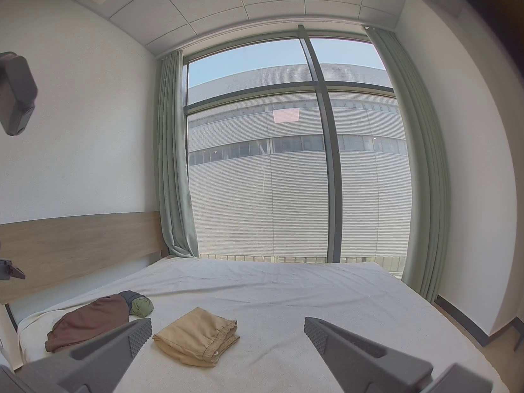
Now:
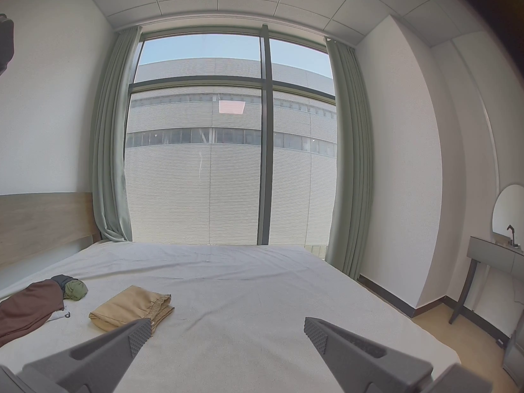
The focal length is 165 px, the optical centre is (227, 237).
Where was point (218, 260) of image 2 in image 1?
[286, 281]
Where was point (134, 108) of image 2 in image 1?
[192, 128]
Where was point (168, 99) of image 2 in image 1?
[223, 115]
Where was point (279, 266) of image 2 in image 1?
[354, 289]
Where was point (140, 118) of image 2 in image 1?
[199, 137]
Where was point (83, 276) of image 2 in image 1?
[150, 293]
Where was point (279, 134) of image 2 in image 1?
[340, 136]
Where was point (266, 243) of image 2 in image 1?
[337, 257]
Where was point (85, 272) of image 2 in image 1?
[152, 289]
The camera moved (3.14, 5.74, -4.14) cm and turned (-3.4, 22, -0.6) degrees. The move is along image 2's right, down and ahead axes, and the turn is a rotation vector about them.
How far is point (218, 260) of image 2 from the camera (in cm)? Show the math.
In image 1: (286, 281)
Lens distortion: small
With the camera's turn undone = (286, 281) rotated by (3.4, -22, 0.6) degrees = (220, 269)
Shift in y = 269 - 260 = 9 px, too small to triangulate
Depth by eye ≈ 107.9 cm
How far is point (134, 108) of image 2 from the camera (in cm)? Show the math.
In image 1: (192, 128)
Lens distortion: too large to triangulate
Depth by eye ≈ 129.5 cm
